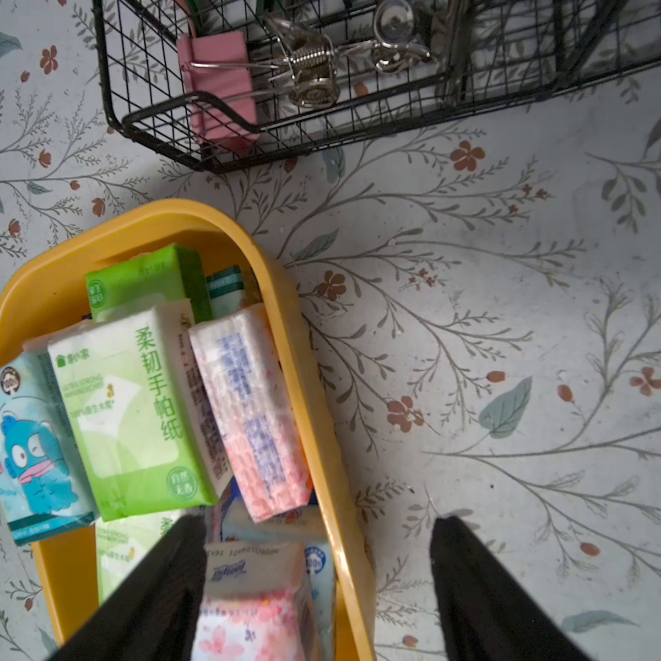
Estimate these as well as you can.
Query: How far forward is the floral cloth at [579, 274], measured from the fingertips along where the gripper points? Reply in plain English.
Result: The along-axis distance from the fingertips to the floral cloth at [579, 274] works out to 10.8cm.
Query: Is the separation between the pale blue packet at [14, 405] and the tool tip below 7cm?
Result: No.
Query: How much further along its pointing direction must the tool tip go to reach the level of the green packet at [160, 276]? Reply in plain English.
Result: Measured along the approach axis, the fingertips are short of the green packet at [160, 276] by 10.1cm.
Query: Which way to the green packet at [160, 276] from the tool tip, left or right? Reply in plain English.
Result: The side of the gripper that the green packet at [160, 276] is on is the left.
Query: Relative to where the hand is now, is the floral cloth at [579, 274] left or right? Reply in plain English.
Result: For alignment with the floral cloth at [579, 274], the direction of travel is right.
